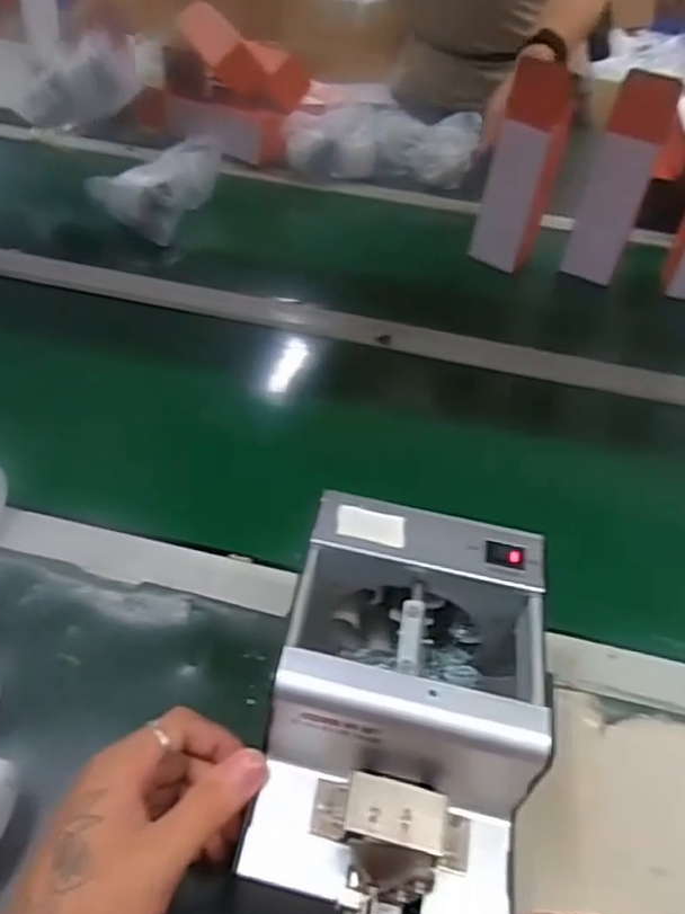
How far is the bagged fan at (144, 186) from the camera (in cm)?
94.6
